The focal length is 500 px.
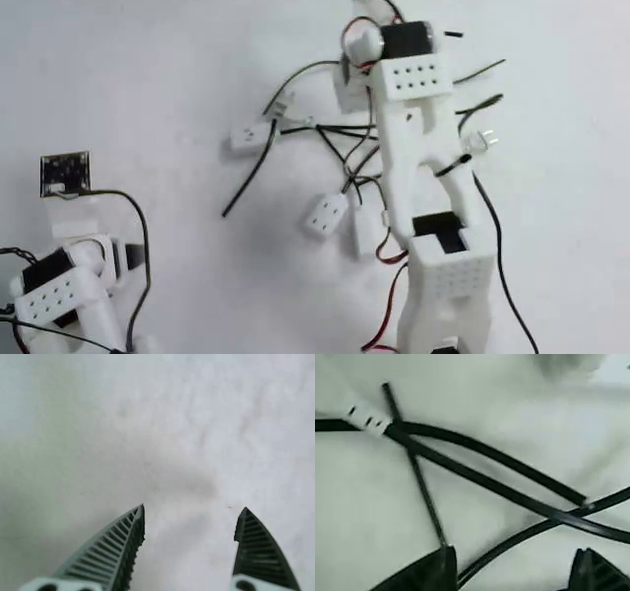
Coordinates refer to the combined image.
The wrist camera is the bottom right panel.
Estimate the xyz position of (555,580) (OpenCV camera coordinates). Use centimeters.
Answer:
(3.7, 4.7, 21.9)

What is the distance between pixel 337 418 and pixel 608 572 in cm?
13.3

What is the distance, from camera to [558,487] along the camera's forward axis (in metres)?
0.20

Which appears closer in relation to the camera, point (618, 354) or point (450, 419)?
point (618, 354)

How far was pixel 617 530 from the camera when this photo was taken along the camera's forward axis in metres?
0.20

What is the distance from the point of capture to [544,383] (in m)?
0.21

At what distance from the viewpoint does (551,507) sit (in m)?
0.19

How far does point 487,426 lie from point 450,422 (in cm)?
1.5

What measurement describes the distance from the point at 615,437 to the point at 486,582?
0.274 ft

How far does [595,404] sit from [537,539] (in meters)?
0.06

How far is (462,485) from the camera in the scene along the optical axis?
0.700 feet

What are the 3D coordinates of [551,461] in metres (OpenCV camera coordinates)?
(0.033, -0.004, 0.211)

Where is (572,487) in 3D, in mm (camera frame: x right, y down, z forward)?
(42, 6, 212)

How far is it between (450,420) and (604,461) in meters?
0.07

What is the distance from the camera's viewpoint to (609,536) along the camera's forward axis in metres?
0.20

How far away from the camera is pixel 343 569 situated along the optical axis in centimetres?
22.1

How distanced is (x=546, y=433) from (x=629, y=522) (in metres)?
0.05

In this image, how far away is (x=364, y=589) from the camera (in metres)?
0.22

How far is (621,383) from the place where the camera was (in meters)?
0.19

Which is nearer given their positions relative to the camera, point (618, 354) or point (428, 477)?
point (618, 354)
